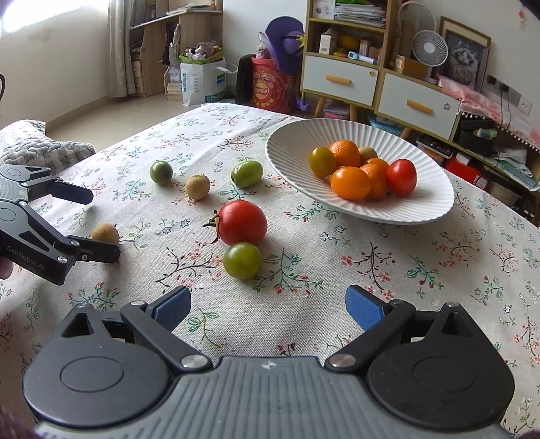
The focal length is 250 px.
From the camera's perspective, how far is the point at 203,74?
51.14 inches

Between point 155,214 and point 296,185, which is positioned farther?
point 155,214

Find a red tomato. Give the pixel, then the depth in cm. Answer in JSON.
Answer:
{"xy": [241, 221], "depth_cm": 18.5}

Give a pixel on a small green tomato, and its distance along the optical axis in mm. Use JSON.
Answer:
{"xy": [242, 260], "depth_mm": 171}

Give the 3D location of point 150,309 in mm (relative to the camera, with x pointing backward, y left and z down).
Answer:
(-86, 45, 31)

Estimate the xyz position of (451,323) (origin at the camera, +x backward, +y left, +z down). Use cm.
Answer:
(-7.2, -7.0, 3.6)

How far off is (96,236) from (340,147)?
0.251 meters

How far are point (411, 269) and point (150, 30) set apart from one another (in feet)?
7.645

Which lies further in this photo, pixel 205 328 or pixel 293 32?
pixel 293 32

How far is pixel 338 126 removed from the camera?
31.0 centimetres

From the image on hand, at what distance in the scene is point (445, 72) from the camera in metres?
0.816

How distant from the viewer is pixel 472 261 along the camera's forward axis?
0.196 metres

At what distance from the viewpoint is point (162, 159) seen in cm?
30.9

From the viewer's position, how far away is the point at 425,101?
2.660 ft

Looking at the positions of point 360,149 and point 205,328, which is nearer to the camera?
point 205,328

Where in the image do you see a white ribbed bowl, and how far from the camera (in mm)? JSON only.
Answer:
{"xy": [431, 206], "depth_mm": 200}

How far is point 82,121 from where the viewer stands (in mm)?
1481

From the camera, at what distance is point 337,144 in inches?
9.96

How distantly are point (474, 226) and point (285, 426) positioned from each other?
1.087ft

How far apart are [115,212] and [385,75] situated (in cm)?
111.1
